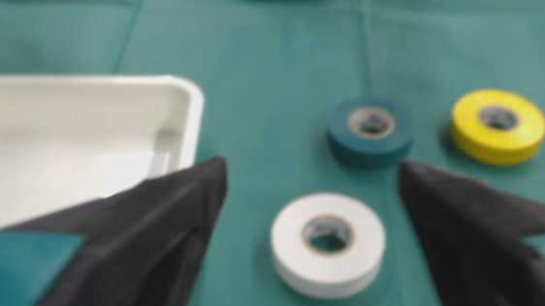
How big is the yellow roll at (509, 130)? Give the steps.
True span ≈ 7.4 cm
Edge pixels: (452, 117), (543, 138)
Span in pixels = √((543 - 452)² + (138 - 117)²) = 93 px
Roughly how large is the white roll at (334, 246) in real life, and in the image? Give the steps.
True span ≈ 7.4 cm
Edge pixels: (272, 246), (384, 246)
Span in pixels = 384 - 272 = 112 px
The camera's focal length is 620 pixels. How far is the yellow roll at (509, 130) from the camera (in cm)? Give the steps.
Depth = focal length · true span / span in pixels = 620 · 7.4 / 93 = 49.3 cm
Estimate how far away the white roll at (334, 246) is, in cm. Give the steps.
Depth = focal length · true span / span in pixels = 620 · 7.4 / 112 = 41.0 cm
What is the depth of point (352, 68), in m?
0.592
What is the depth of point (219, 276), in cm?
41.0
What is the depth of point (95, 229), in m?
0.105
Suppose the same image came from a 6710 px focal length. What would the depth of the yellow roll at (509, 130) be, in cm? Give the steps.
Depth = focal length · true span / span in pixels = 6710 · 7.4 / 93 = 533.9 cm
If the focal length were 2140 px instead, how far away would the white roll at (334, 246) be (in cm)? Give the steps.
Depth = focal length · true span / span in pixels = 2140 · 7.4 / 112 = 141.4 cm
